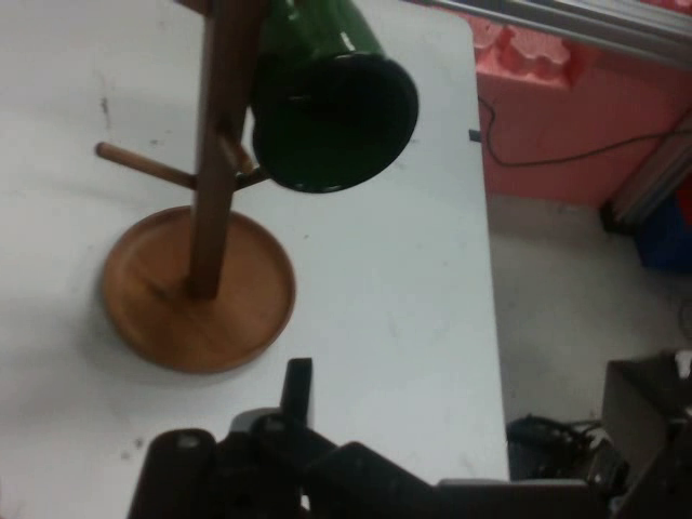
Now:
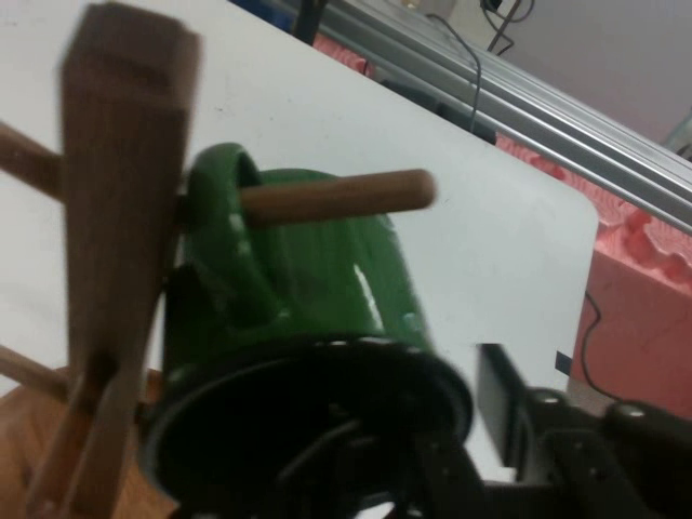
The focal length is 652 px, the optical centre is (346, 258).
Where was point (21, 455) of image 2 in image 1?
[142, 278]
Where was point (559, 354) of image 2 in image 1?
[471, 130]
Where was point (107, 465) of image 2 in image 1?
[224, 228]
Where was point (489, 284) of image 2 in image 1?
hidden
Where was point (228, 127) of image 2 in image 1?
[172, 33]
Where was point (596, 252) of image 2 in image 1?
[480, 73]
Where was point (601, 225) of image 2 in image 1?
[477, 48]
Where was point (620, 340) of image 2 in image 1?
[517, 144]
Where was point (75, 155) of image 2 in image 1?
out of view
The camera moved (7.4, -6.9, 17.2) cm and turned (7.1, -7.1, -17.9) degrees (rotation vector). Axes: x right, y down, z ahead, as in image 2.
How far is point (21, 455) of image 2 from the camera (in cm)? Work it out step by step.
Match in image 1: (142, 278)
Lens distortion: small
Without the rotation = (142, 278) rotated by (-7.1, 7.1, 17.9) degrees = (217, 306)
Disparity in x = 217 - 21 = 196 px
Pixels from centre = 217 - 346 = -129 px
Depth = (focal length · move right - pixels from centre · move ahead) / disparity = (652 · 7.4 - (-129) · 17.2) / 196 = (4824.8 - (-2218.8)) / 196 = 7043.6 / 196 = 35.9 cm
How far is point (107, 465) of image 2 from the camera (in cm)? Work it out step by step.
Match in image 1: (224, 228)
Lens distortion: small
Without the rotation = (224, 228) rotated by (-7.1, 7.1, 17.9) degrees = (307, 284)
Disparity in x = 307 - 107 = 200 px
Pixels from centre = 307 - 346 = -39 px
Depth = (focal length · move right - pixels from centre · move ahead) / disparity = (652 · 7.4 - (-39) · 17.2) / 200 = (4824.8 - (-670.8)) / 200 = 5495.6 / 200 = 27.5 cm
